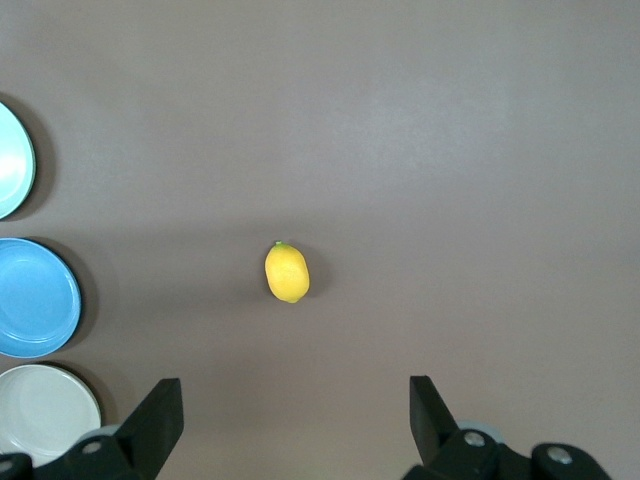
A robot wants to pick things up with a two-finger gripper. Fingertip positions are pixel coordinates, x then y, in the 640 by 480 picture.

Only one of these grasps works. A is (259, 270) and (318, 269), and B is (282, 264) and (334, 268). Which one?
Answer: A

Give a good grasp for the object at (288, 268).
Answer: [[261, 271], [316, 271]]

